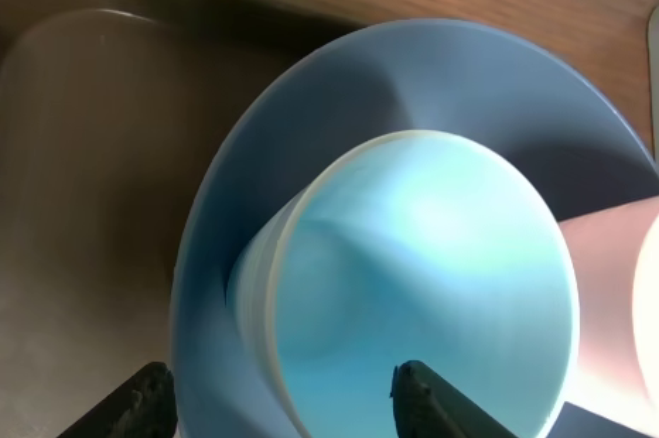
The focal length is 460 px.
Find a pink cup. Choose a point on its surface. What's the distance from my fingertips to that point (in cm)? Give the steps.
Where the fingertips would meet: pixel (276, 386), depth ≈ 9.5 cm
Pink cup: pixel (649, 246), depth ≈ 11.8 cm
Forward = object depth - fingertip depth = 11.8 - 9.5 = 2.3 cm
Right of the fingertips ≈ 9.7 cm
Down from the fingertips ≈ -2.8 cm
Straight-line distance = sqrt(forward^2 + right^2 + down^2) = sqrt(2.3^2 + 9.7^2 + (-2.8)^2) = 10.4 cm
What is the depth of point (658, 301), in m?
0.117
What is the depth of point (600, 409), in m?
0.137
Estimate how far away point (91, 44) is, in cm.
16.4
